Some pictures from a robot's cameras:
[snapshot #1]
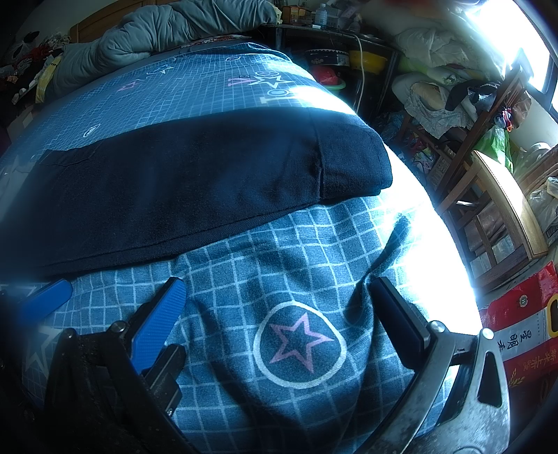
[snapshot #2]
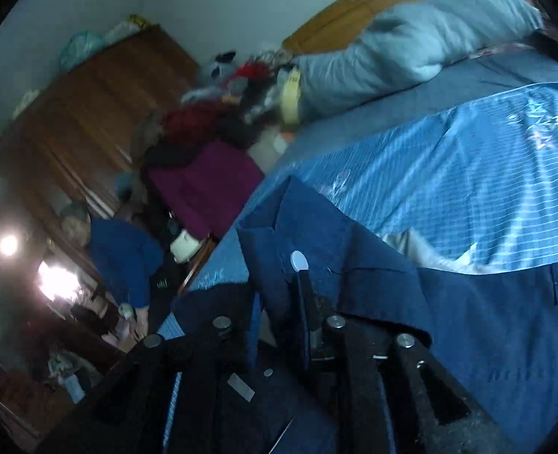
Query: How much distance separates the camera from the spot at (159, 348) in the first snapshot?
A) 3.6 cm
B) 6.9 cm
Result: B) 6.9 cm
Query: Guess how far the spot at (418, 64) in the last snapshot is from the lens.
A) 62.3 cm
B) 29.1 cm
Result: A) 62.3 cm
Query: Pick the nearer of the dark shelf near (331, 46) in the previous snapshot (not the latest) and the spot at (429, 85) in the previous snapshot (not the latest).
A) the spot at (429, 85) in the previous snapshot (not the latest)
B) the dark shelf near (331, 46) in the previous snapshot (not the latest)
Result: A) the spot at (429, 85) in the previous snapshot (not the latest)
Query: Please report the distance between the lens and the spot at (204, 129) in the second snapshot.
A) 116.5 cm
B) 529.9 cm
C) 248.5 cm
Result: A) 116.5 cm
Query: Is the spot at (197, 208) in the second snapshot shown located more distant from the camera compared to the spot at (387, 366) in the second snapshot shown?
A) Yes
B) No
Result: A) Yes
